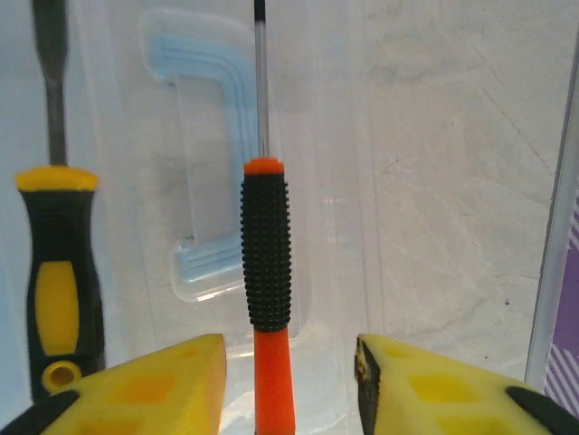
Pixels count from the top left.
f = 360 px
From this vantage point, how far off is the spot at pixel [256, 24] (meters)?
0.198 metres
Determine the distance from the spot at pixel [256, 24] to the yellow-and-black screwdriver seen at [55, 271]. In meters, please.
0.171 metres
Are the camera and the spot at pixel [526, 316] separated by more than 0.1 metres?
yes
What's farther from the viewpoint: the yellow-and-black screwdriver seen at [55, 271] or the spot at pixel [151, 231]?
the spot at pixel [151, 231]
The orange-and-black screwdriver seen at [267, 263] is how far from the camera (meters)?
0.094 metres
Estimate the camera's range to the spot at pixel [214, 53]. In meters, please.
0.196 metres
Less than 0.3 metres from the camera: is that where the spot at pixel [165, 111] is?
yes
